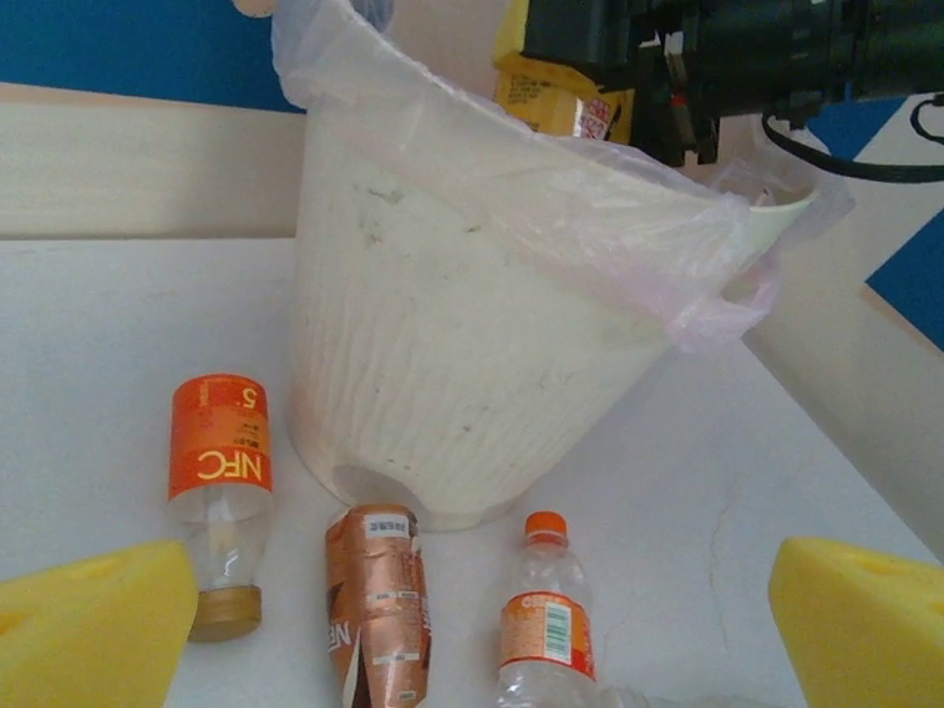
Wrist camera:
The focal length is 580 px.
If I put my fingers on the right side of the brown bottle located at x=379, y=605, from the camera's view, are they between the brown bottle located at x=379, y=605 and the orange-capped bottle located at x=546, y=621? Yes
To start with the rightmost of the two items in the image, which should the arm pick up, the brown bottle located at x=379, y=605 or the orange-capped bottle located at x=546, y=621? The orange-capped bottle
